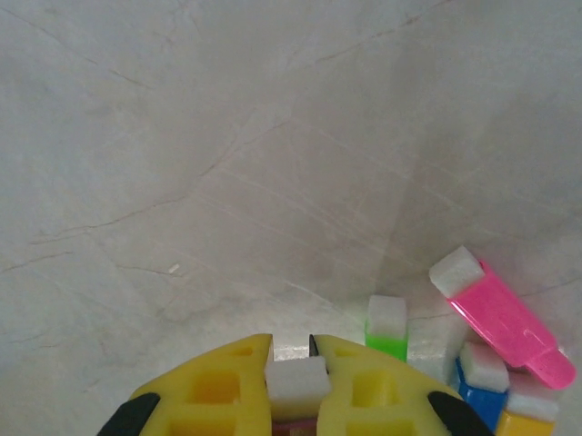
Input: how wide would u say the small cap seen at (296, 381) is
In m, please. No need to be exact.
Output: 0.01
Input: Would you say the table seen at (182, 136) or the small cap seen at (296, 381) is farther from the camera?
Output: table
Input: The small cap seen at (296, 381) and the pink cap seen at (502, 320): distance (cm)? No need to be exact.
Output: 5
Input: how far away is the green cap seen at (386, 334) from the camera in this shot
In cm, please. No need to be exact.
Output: 10
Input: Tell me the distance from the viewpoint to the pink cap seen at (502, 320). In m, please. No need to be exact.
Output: 0.09
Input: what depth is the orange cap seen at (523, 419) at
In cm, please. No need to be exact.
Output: 9
